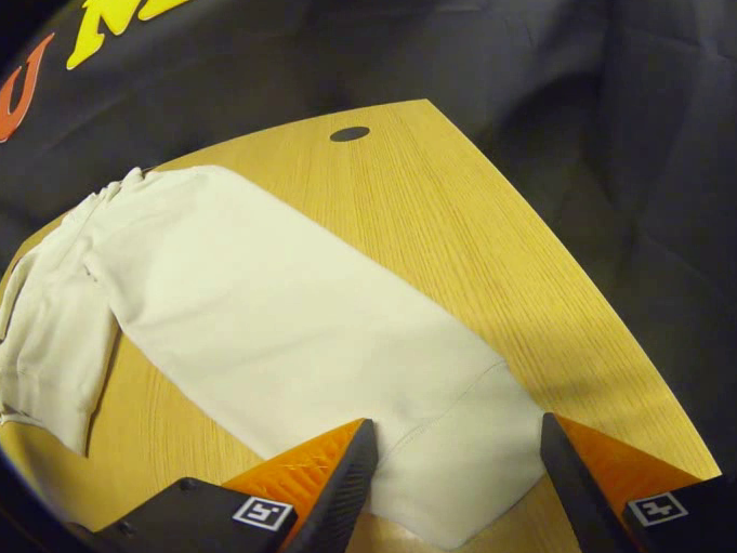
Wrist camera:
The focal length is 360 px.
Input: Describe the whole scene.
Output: A cream-coloured piece of fabric that looks like a garment lies across a light wood-grain tabletop, with two black and orange gripper fingers at the bottom of the view. Dark material surrounds the table, and part of some red and yellow lettering shows at the upper left.
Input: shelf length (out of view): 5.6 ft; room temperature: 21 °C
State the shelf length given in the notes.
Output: The notes give the shelf length as 5.6 ft.
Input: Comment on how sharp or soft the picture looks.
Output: The picture is somewhat soft, with fine detail slightly smeared, though the main shapes are still clear.
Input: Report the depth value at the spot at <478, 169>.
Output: ~288 millimetres
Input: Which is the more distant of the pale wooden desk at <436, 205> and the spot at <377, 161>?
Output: the spot at <377, 161>
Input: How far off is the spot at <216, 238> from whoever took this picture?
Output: ~276 millimetres
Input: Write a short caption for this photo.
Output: Gripper reaching over a cream garment on a table
